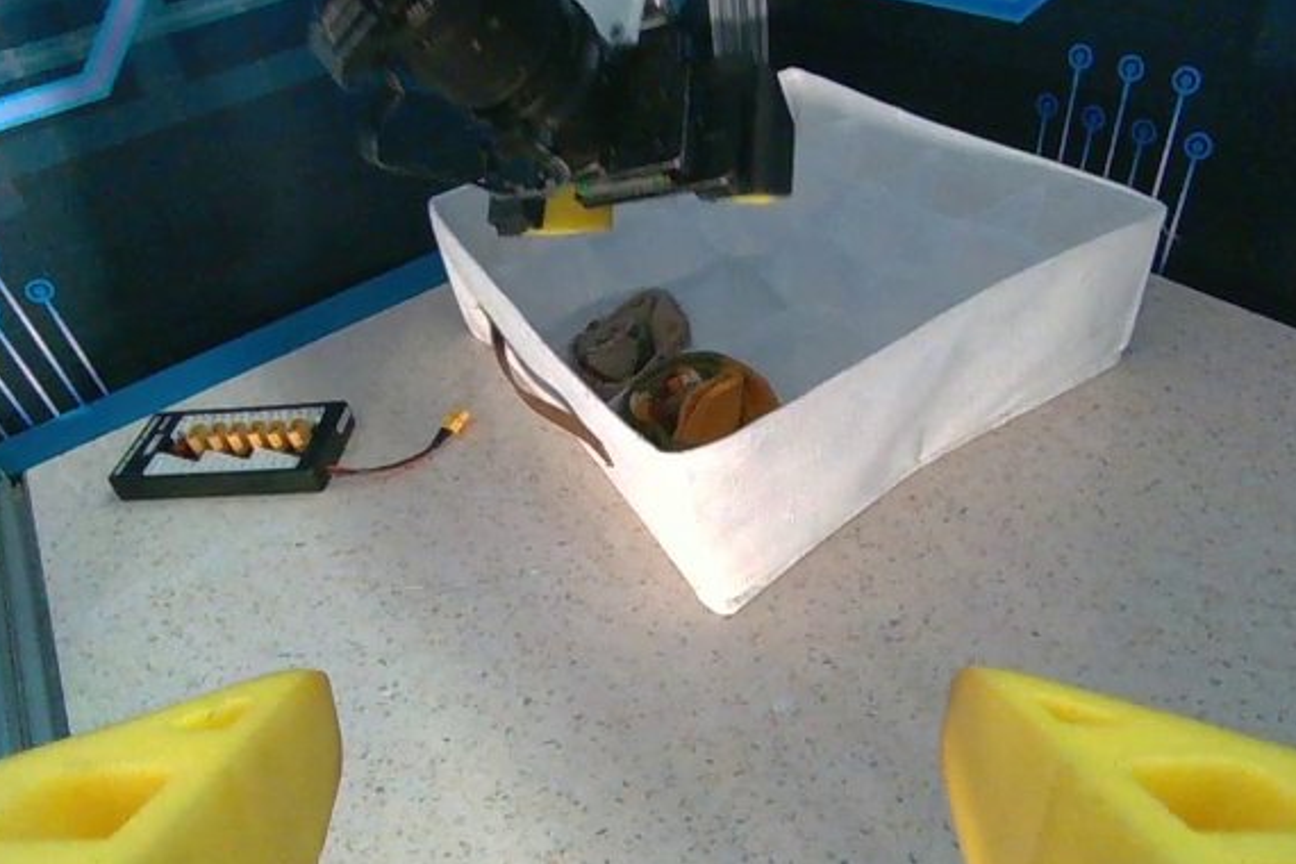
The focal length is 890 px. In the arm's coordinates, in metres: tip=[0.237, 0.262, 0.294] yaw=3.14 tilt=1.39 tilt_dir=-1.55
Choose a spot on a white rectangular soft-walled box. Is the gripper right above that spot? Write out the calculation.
White rectangular soft-walled box: at (899, 380)
Spot straight below the gripper: below the picture
Error right in the picture ≈ 0.106 m
Error up in the picture ≈ 0.286 m
Picture right, in the arm's axes = (cos(yaw), sin(yaw)) = (cos(3.14), sin(3.14)) = (-1.000, 0.002)
Picture up, in the arm's axes = (-sin(yaw), cos(yaw)) = (-0.002, -1.000)
Move = error right × picture right + error up × picture up = 0.106 × (-1.000, 0.002) + 0.286 × (-0.002, -1.000) = (-0.107, -0.286) m
Goal = tip + move = (0.237, 0.262) + (-0.107, -0.286) = (0.130, -0.024) m
Length of the move = √((-0.107)² + (-0.286)²) = 0.305 m
Lined up (within 0.02 m)? 0.305 ≥ 0.02, so no
